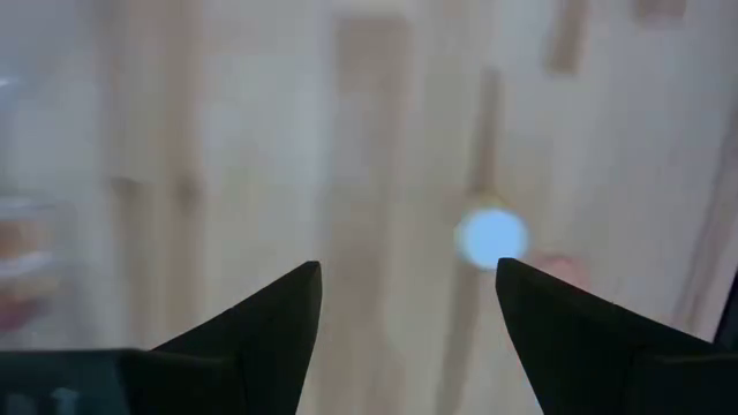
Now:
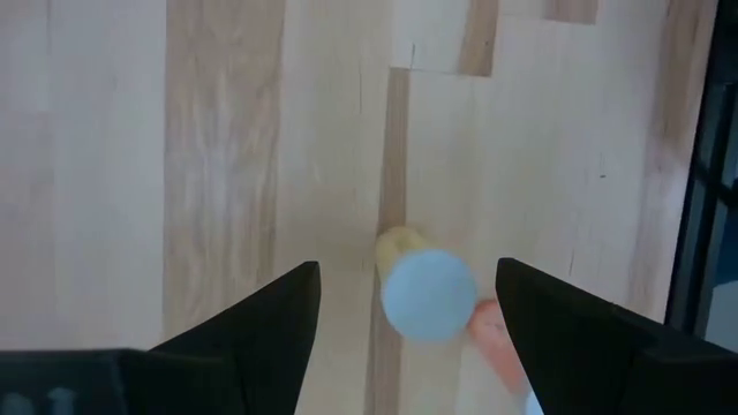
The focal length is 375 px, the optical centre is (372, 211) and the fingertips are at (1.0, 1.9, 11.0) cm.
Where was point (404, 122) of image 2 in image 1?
[496, 112]
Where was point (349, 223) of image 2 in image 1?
[448, 184]
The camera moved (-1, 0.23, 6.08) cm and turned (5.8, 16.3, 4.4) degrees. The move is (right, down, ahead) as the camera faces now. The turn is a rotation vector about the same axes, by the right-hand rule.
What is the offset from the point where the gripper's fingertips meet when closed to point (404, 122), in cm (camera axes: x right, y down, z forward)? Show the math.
In image 1: (496, 112)
Lens distortion: small
Without the rotation = (496, 112) rotated by (-5.8, -16.3, -4.4) degrees = (378, 151)
Disparity in y = 151 - 122 = 29 px
Pixels from centre = 151 - 211 = -60 px
Depth = (focal length * move down - pixels from centre * move ahead) / disparity = (375 * 0.23 - (-60) * 6.08) / 29 = (86.25 - (-364.8)) / 29 = 451.05 / 29 = 15.6 cm
Right of the camera = (x - centre x) * depth / focal length = (404 - 372) * 15.6 / 375 = 1.3 cm
Down from the camera = (y - centre y) * depth / focal length = (122 - 211) * 15.6 / 375 = -3.7 cm
Offset = (right, down, depth) - fingertips = (1.3, -3.7, 15.6) - (1.0, 1.9, 11.0) = (0.3, -5.6, 4.6) cm
Between the fingers? no
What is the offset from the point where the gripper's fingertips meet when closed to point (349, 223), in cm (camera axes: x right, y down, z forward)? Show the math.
In image 1: (448, 184)
Lens distortion: small
Without the rotation = (448, 184) rotated by (-5.8, -16.3, -4.4) degrees = (339, 221)
Disparity in x = 339 - 349 = -10 px
Pixels from centre = 339 - 372 = -33 px
Depth = (focal length * move right - pixels from centre * move ahead) / disparity = (375 * (-1) - (-33) * 6.08) / (-10) = (-375 - (-200.64)) / (-10) = -174.36 / (-10) = 17.4 cm
Right of the camera = (x - centre x) * depth / focal length = (349 - 372) * 17.4 / 375 = -1.1 cm
Down from the camera = (y - centre y) * depth / focal length = (223 - 211) * 17.4 / 375 = 0.6 cm
Offset = (right, down, depth) - fingertips = (-1.1, 0.6, 17.4) - (1.0, 1.9, 11.0) = (-2.1, -1.3, 6.4) cm
Between the fingers? no
